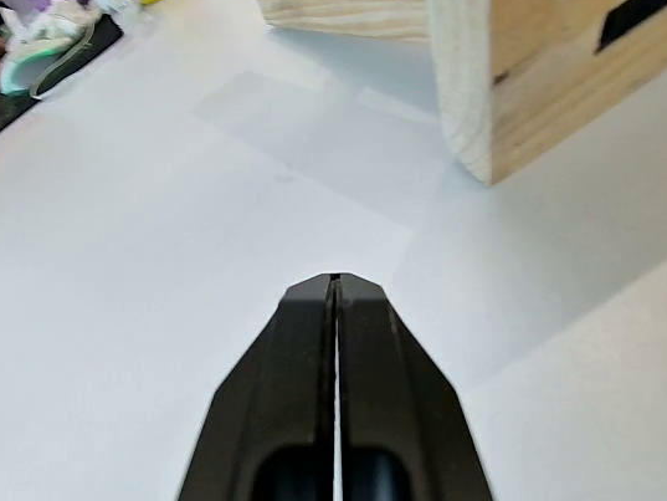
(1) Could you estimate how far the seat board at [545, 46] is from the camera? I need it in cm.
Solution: 11.7 cm
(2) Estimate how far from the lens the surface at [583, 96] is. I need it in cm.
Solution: 13.8 cm
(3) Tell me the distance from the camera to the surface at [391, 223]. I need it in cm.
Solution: 15.3 cm
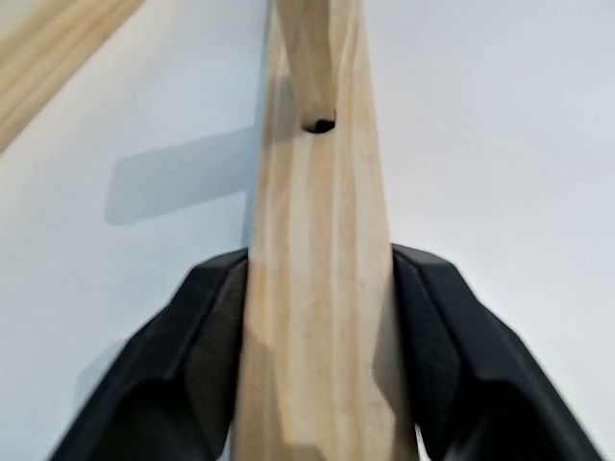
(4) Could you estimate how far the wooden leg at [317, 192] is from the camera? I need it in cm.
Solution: 9.3 cm
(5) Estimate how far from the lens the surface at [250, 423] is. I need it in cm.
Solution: 6.7 cm
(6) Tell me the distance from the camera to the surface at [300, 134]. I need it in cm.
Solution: 10.3 cm
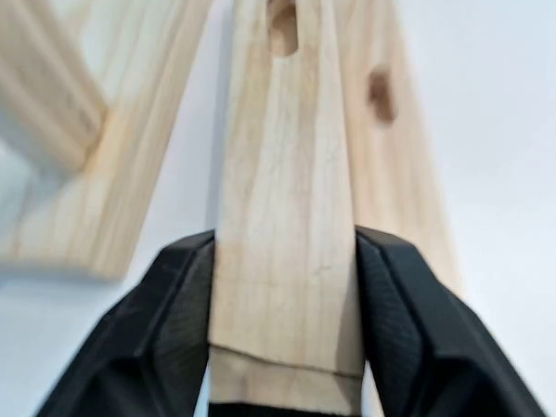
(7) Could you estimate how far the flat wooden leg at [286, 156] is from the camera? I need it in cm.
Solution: 9.8 cm
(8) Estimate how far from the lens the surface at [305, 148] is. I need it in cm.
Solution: 9.9 cm
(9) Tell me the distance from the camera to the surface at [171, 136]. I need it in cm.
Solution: 15.2 cm
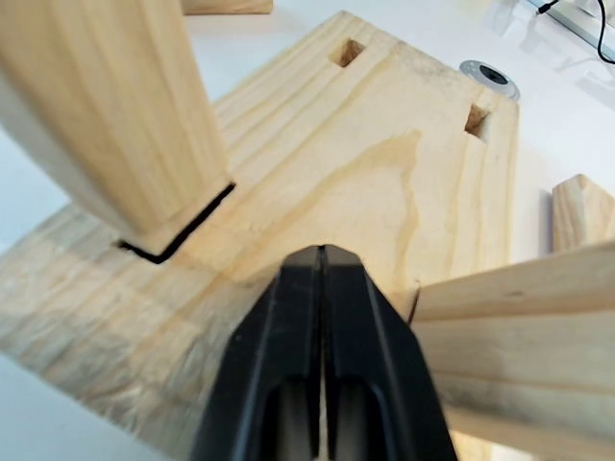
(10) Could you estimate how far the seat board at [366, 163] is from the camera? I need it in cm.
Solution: 13.0 cm
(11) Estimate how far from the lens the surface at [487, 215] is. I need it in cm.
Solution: 13.1 cm
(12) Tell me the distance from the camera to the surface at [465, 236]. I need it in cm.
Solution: 12.2 cm
